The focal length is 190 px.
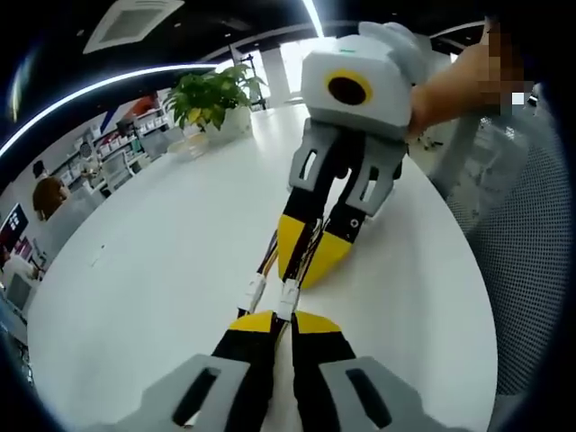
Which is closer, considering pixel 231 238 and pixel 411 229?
pixel 411 229

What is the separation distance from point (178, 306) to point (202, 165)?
432 millimetres

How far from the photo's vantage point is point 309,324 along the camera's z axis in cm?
8.8

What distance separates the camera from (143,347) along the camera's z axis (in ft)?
0.363

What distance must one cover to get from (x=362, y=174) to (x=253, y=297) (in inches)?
4.80

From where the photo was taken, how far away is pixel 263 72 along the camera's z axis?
4.206m

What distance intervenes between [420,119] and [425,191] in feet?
0.374

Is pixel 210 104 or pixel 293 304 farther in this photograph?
pixel 210 104

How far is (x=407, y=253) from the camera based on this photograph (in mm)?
144

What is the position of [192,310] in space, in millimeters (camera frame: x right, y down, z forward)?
(-82, 76, 141)

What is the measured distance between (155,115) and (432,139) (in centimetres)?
744.4

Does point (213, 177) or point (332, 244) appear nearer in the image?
point (332, 244)

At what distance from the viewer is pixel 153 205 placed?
0.347 metres

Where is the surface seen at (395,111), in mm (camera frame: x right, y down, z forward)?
(67, -69, 86)

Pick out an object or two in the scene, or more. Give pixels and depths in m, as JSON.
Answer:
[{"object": "white connector", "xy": [287, 299], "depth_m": 0.133}, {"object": "white bench", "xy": [135, 270], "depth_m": 0.195}]

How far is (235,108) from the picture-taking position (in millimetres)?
569

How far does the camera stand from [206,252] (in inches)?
7.77

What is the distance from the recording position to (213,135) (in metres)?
0.594
